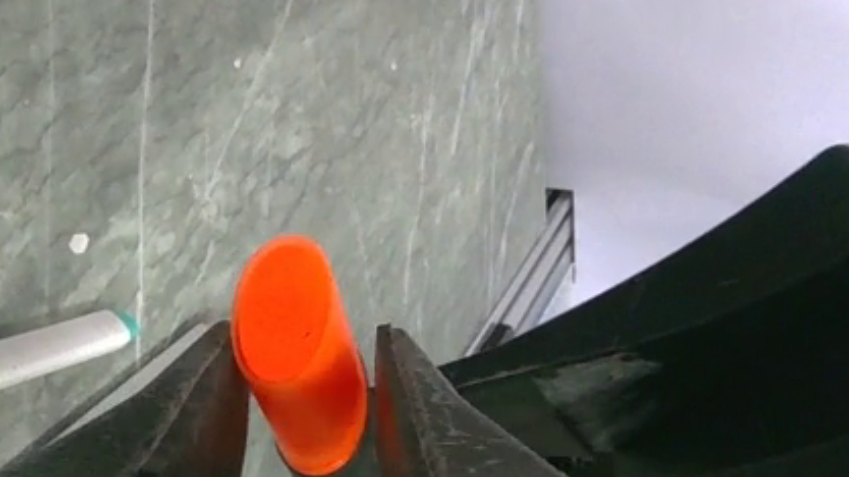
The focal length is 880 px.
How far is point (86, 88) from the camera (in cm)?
25.7
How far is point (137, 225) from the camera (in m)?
0.284
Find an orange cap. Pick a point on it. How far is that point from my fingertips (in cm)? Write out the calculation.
Where the fingertips would meet: at (309, 341), depth ~ 14.9 cm
Orange cap: at (296, 355), depth ~ 13.1 cm
Ahead = object depth - fingertip depth = 13.1 - 14.9 = -1.8 cm
Right of the fingertips ~ -0.1 cm
Down from the fingertips ~ 0.0 cm
Distance = sqrt(ahead**2 + right**2 + down**2) = sqrt((-1.8)**2 + (-0.1)**2 + 0.0**2) = 1.8 cm
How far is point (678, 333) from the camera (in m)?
0.171
